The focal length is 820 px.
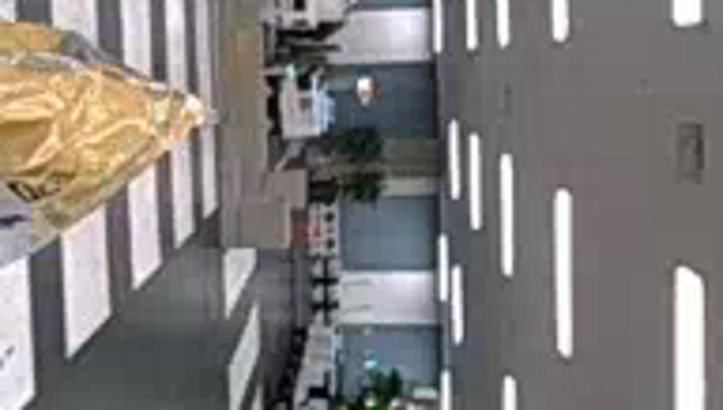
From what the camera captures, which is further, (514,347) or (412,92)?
(412,92)

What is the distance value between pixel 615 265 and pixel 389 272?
9.681 m

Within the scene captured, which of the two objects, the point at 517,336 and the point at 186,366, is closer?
the point at 186,366

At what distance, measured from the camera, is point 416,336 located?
15079 millimetres

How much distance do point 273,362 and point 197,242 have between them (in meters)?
4.874

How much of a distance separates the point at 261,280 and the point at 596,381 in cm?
432.5

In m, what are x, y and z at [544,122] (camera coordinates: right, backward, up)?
(1.498, -7.152, 0.715)

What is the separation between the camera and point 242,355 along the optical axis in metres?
7.808

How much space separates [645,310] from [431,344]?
10.357 meters

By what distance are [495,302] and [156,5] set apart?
6315 millimetres

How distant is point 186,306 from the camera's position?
5.395 metres

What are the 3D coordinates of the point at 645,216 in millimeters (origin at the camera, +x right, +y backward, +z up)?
(1531, -4830, -43)

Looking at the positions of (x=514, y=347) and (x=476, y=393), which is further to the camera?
(x=476, y=393)

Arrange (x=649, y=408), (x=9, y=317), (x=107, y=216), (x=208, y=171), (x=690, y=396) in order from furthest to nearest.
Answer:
(x=208, y=171)
(x=649, y=408)
(x=690, y=396)
(x=107, y=216)
(x=9, y=317)

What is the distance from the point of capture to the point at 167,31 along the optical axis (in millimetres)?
4795

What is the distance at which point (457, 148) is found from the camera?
495.48 inches

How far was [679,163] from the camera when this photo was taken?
4289 mm

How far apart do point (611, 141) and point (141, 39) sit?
2.972m

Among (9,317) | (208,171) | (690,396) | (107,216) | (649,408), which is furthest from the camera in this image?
(208,171)

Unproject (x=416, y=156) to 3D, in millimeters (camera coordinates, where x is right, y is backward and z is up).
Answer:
(895, -14529, 875)

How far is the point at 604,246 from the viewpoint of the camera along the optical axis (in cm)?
559.8

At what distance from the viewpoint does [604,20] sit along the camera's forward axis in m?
5.337

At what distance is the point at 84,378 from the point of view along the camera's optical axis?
3.373 metres
